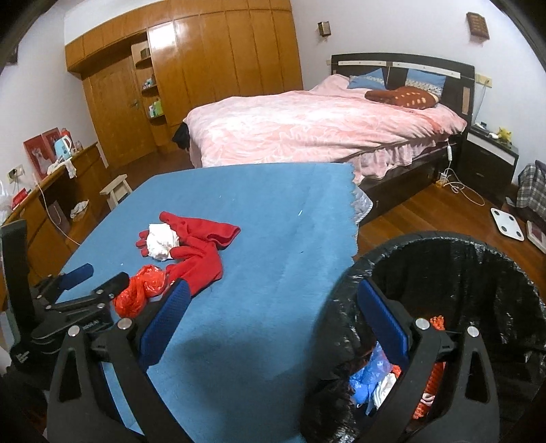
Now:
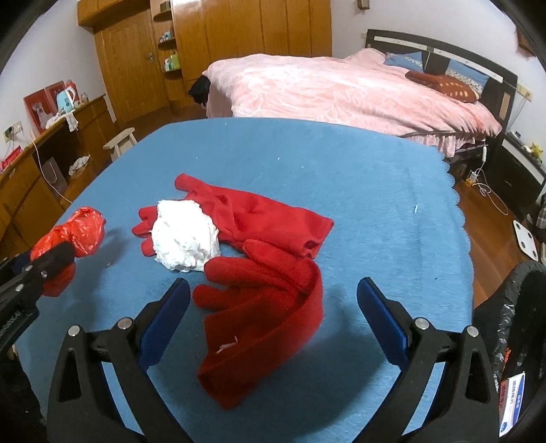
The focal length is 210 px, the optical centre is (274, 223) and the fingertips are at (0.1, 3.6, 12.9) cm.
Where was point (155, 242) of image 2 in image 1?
[148, 246]
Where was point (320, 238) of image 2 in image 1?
[229, 236]
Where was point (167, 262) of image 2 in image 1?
[153, 253]
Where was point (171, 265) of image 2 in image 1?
[155, 254]
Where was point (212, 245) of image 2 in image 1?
[175, 243]
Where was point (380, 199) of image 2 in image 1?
[277, 210]
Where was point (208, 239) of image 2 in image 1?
[172, 239]
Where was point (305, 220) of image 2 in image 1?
[223, 228]
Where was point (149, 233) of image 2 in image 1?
[145, 244]
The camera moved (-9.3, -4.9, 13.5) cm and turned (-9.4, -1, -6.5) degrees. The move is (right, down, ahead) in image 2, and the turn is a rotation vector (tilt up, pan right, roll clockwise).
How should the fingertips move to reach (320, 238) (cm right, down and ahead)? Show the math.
In image 1: (229, 236)
Lens distortion: small
Without the rotation = (229, 236) rotated by (9.4, 1, 6.5) degrees = (233, 197)
Parallax in x = 233 - 320 = -87 px
Pixels from centre = 233 - 274 = -41 px
Depth = (focal length * move right - pixels from centre * move ahead) / parallax = (210 * (-9.3) - (-41) * 13.5) / (-87) = (-1953 - (-553.5)) / (-87) = -1399.5 / (-87) = 16.1 cm
Right of the camera = (x - centre x) * depth / focal length = (320 - 274) * 16.1 / 210 = 3.5 cm
Down from the camera = (y - centre y) * depth / focal length = (238 - 223) * 16.1 / 210 = 1.2 cm
From the fingertips = (right, down, depth) - fingertips = (3.5, 1.2, 16.1) - (0.1, 3.6, 12.9) = (3.4, -2.4, 3.2) cm
Is that point where the fingertips would close? no
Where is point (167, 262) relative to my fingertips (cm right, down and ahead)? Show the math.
In image 1: (153, 253)
Lens distortion: large, but it mostly cancels out here
Without the rotation = (153, 253) rotated by (9.4, 1, 6.5) degrees = (158, 205)
Parallax in y = 205 - 262 = -57 px
Pixels from centre = 205 - 223 = -18 px
Depth = (focal length * move down - pixels from centre * move ahead) / parallax = (210 * (-4.9) - (-18) * 13.5) / (-57) = (-1029 - (-243)) / (-57) = -786 / (-57) = 13.8 cm
Right of the camera: about -7.8 cm
Down from the camera: about 2.9 cm
From the fingertips = (right, down, depth) - fingertips = (-7.8, 2.9, 13.8) - (0.1, 3.6, 12.9) = (-7.9, -0.7, 0.9) cm
Is that point where the fingertips would close? no
